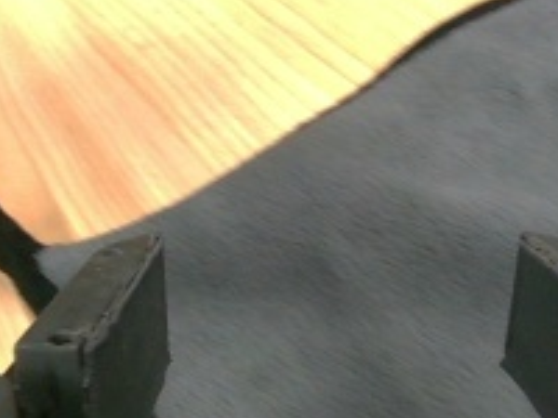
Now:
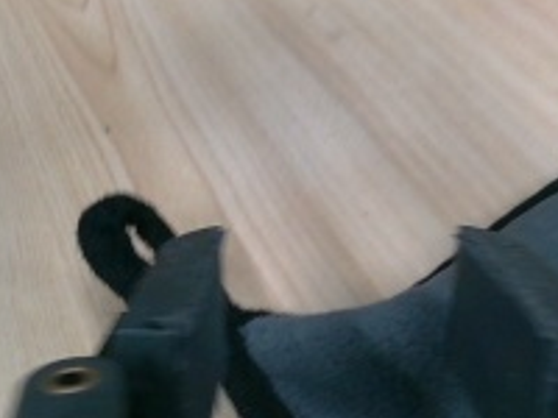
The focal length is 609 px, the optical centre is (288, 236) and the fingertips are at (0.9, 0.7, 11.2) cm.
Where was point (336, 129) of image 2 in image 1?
[136, 115]
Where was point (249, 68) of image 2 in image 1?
[74, 77]
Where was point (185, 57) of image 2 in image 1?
[24, 74]
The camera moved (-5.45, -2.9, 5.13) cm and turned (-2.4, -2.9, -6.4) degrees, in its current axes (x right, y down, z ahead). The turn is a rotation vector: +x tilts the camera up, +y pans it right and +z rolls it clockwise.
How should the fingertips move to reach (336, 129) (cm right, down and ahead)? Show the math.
Same point in image 1: (136, 115)
Lens distortion: small
Corrected for the turn = (136, 115) rotated by (2.4, 2.9, 6.4) degrees = (183, 75)
Parallax in x = 183 − 336 = -153 px
Pixels from centre = 183 − 288 = -105 px
Depth = (focal length × move right − pixels from centre × move ahead) ÷ parallax = (609 × (-5.45) − (-105) × 5.13) ÷ (-153) = (-3319.05 − (-538.65)) ÷ (-153) = -2780.4 ÷ (-153) = 18.2 cm
Right of the camera = (x − centre x) × depth ÷ focal length = (336 − 288) × 18.2 ÷ 609 = 1.4 cm
Down from the camera = (y − centre y) × depth ÷ focal length = (129 − 236) × 18.2 ÷ 609 = -3.2 cm
From the fingertips = (right, down, depth) − fingertips = (1.4, -3.2, 18.2) − (0.9, 0.7, 11.2) = (0.5, -3.9, 7.0) cm
Between the fingers? no
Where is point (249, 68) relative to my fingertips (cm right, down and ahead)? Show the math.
Same point in image 1: (74, 77)
Lens distortion: small
Corrected for the turn = (74, 77) rotated by (2.4, 2.9, 6.4) degrees = (126, 31)
Parallax in x = 126 − 249 = -123 px
Pixels from centre = 126 − 288 = -162 px
Depth = (focal length × move right − pixels from centre × move ahead) ÷ parallax = (609 × (-5.45) − (-162) × 5.13) ÷ (-123) = (-3319.05 − (-831.06)) ÷ (-123) = -2487.99 ÷ (-123) = 20.2 cm
Right of the camera = (x − centre x) × depth ÷ focal length = (249 − 288) × 20.2 ÷ 609 = -1.3 cm
Down from the camera = (y − centre y) × depth ÷ focal length = (68 − 236) × 20.2 ÷ 609 = -5.6 cm
From the fingertips = (right, down, depth) − fingertips = (-1.3, -5.6, 20.2) − (0.9, 0.7, 11.2) = (-2.2, -6.3, 9.0) cm
Between the fingers? no
